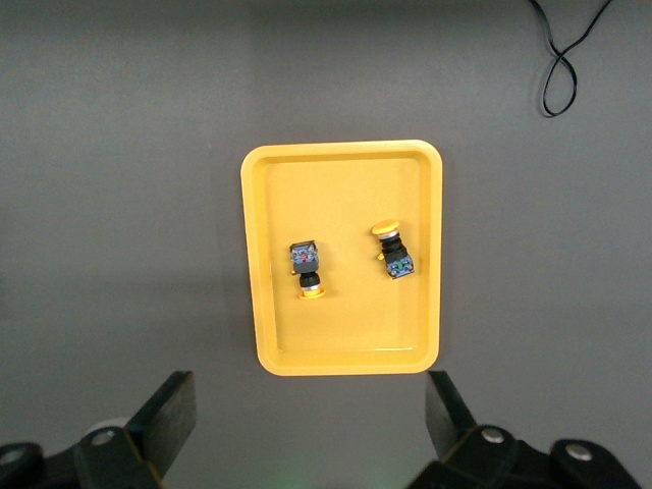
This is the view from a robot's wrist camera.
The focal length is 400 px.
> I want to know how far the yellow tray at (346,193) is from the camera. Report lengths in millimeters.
550
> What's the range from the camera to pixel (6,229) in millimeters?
585
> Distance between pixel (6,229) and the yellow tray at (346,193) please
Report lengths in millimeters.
511
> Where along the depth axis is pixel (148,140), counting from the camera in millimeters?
548
